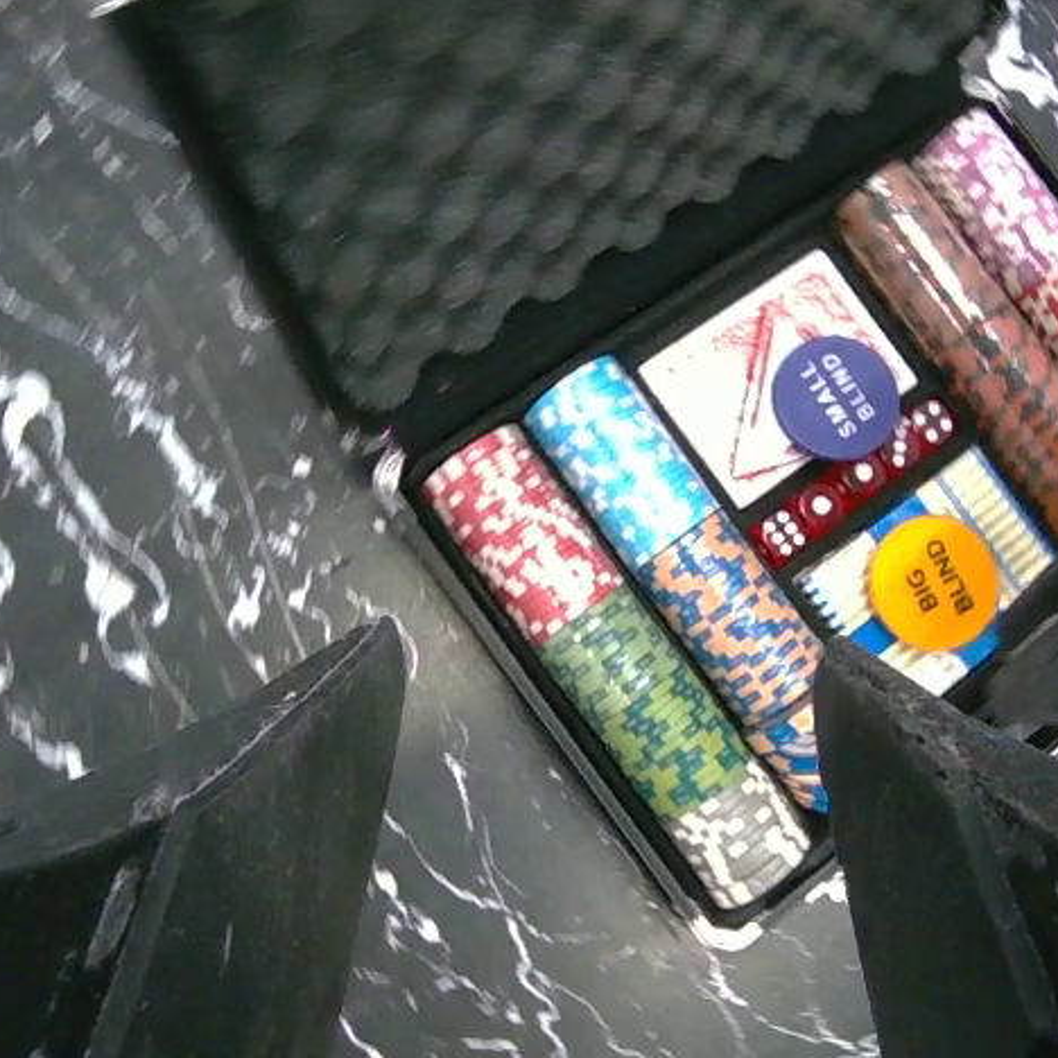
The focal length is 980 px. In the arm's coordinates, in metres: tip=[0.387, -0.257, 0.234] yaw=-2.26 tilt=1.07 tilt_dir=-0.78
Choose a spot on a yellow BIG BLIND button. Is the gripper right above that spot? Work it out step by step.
Yellow BIG BLIND button: pixel (930, 573)
Where the gripper would land: (518, 678)
Gap right in the image ≈ 0.147 m
Gap up in the image ≈ 0.039 m
Image right, in the arm's axes = (cos(yaw), sin(yaw)) = (cos(-2.26), sin(-2.26)) = (-0.636, -0.772)
Image up, in the arm's axes = (-sin(yaw), cos(yaw)) = (0.772, -0.636)
Move = gap right × image right + gap up × image up = 0.147 × (-0.636, -0.772) + 0.039 × (0.772, -0.636) = (-0.063, -0.138) m
Goal = tip + move = (0.387, -0.257) + (-0.063, -0.138) = (0.324, -0.395) m
Length of the move = √((-0.063)² + (-0.138)²) = 0.152 m
Lined up (within 0.02 m)? 0.152 ≥ 0.02, so no
